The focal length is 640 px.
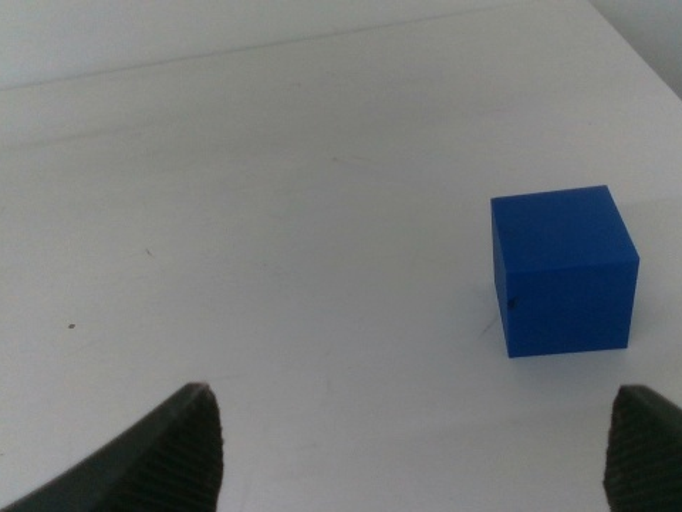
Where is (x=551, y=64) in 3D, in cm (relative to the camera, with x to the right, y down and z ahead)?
(16.3, -14.7, 48.8)

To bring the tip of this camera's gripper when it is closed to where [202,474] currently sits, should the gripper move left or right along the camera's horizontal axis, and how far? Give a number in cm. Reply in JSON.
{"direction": "left", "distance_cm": 3.7}

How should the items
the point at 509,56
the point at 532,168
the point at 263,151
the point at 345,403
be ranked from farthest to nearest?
the point at 509,56 > the point at 263,151 > the point at 532,168 > the point at 345,403

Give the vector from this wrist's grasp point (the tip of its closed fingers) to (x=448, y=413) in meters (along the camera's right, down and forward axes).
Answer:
(0.030, 0.033, 0.144)

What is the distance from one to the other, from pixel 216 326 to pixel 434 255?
118 mm

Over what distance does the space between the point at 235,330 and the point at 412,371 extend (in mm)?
95

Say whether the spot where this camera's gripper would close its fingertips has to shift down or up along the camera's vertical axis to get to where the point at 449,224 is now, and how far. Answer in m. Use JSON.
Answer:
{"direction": "up", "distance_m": 0.049}

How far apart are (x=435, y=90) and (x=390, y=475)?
325mm

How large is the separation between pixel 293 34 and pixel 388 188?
11.18 inches

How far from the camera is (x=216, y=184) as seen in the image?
436 mm

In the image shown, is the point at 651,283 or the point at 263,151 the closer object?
the point at 651,283

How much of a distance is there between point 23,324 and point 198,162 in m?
0.163

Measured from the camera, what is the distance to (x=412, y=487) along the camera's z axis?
240mm

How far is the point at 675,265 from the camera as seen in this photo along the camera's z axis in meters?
0.298

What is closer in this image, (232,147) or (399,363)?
(399,363)

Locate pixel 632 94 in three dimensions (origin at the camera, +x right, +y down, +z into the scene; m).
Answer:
(0.200, -0.111, 0.431)

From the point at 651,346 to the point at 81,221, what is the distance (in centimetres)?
34.6

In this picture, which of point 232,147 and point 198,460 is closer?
point 198,460

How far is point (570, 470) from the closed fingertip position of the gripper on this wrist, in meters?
0.143

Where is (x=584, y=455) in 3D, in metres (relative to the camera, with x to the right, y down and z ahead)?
(0.091, 0.074, 0.236)

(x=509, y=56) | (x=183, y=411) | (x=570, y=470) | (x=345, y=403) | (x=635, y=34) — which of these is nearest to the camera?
(x=183, y=411)

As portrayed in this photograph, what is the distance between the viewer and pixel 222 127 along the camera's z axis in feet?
1.641

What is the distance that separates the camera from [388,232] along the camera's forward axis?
0.362m

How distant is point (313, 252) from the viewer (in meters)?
0.360

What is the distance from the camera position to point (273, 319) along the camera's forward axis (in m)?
0.325

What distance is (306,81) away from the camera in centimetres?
53.9

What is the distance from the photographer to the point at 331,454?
25.8 centimetres
